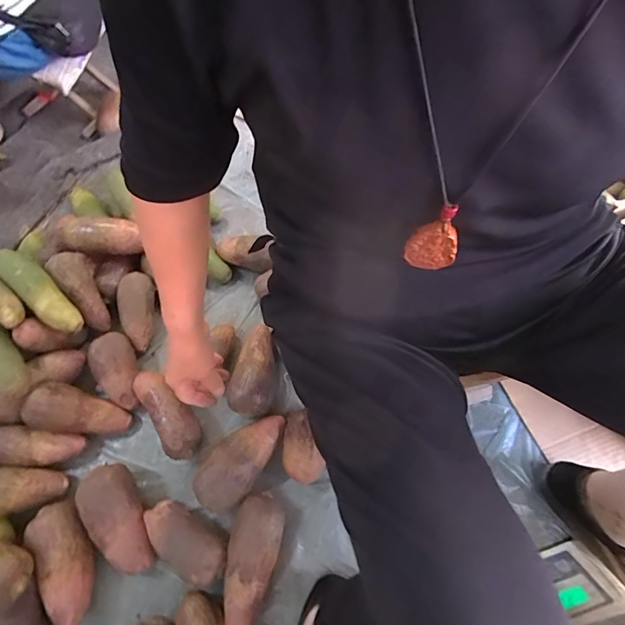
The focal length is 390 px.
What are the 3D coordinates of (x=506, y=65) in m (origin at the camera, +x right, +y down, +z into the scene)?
(0.089, -0.113, 0.180)

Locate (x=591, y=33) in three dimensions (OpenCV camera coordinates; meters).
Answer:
(0.118, -0.118, 0.167)

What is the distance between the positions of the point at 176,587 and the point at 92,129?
3.760 feet

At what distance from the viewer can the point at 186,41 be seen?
199mm

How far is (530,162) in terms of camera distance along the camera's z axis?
0.216m

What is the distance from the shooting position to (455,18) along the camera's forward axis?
0.166 m

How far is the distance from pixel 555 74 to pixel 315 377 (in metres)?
0.284

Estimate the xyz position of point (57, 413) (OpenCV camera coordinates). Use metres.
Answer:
(-0.419, 0.166, 0.646)

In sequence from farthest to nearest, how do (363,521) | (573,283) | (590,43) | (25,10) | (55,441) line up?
(25,10) > (55,441) > (573,283) > (363,521) > (590,43)

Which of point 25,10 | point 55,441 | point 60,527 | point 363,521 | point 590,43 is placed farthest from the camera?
point 25,10

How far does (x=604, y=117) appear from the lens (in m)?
0.196

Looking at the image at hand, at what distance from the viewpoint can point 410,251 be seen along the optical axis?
28.2 centimetres

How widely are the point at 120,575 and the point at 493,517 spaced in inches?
24.56

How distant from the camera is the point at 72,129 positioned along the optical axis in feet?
3.702

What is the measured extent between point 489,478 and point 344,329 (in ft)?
0.546

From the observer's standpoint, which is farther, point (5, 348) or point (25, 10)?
point (25, 10)

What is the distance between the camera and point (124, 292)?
2.520ft

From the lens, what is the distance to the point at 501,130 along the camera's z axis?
0.663ft

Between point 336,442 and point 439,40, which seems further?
point 336,442

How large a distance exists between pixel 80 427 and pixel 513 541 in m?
0.674

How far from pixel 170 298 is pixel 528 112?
373 mm

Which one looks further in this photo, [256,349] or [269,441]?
[256,349]

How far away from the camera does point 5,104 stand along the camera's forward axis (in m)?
1.191
